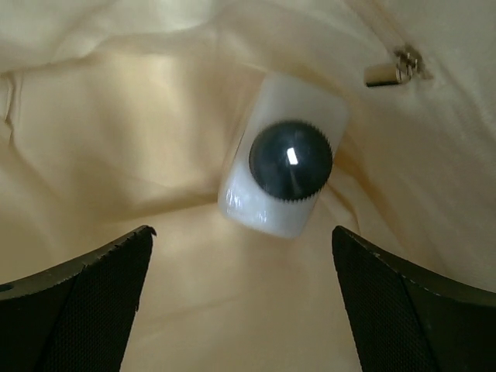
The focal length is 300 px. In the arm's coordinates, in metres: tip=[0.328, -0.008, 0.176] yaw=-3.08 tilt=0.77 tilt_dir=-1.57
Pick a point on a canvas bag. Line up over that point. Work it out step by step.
Canvas bag: pixel (126, 96)
Where the gripper would land: (239, 223)
Offset right in the image ≈ -0.098 m
Offset up in the image ≈ 0.090 m
Image right, in the arm's axes = (cos(yaw), sin(yaw)) = (cos(-3.08), sin(-3.08)) = (-0.998, -0.062)
Image up, in the arm's axes = (-sin(yaw), cos(yaw)) = (0.062, -0.998)
Move = offset right * image right + offset up * image up = -0.098 * (-0.998, -0.062) + 0.090 * (0.062, -0.998) = (0.103, -0.084) m
Goal = tip + move = (0.328, -0.008) + (0.103, -0.084) = (0.431, -0.092) m
Distance to move = sqrt(0.103^2 + (-0.084)^2) = 0.133 m
Lined up before the move (within 0.02 m)? 0.133 >= 0.02, so no
